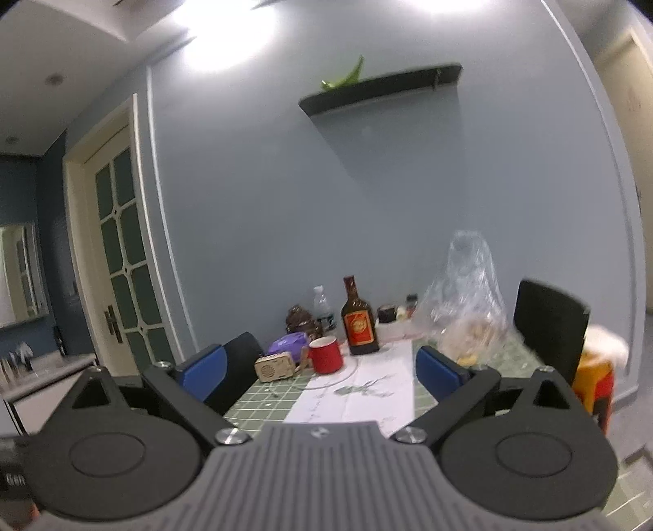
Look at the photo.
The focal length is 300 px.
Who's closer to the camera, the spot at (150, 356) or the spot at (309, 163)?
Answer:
The spot at (309, 163)
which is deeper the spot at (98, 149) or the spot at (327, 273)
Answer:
The spot at (98, 149)
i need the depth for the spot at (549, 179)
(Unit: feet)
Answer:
2.9 feet
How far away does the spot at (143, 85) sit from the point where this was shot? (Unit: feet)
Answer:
4.0 feet
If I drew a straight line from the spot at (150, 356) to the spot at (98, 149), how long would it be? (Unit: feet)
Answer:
4.6 feet
